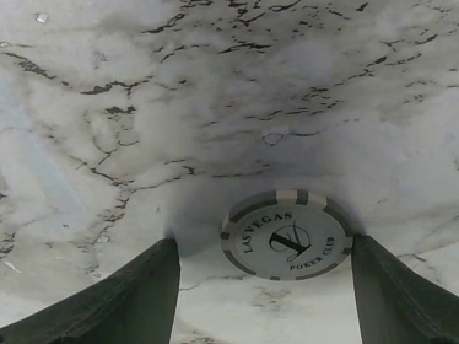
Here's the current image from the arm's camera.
1. How far away from the fingertips is the white poker chip @ (280, 235), in millimeters?
8 mm
